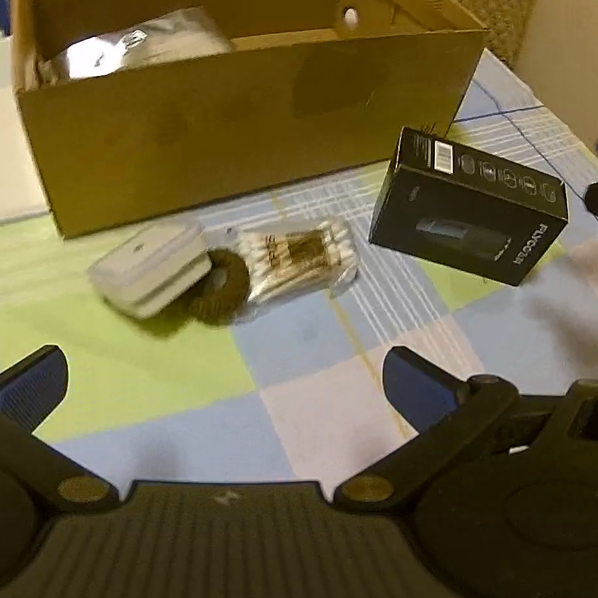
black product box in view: 1
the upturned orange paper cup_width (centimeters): Not in view
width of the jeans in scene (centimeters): Not in this picture
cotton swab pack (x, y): (x=298, y=256)
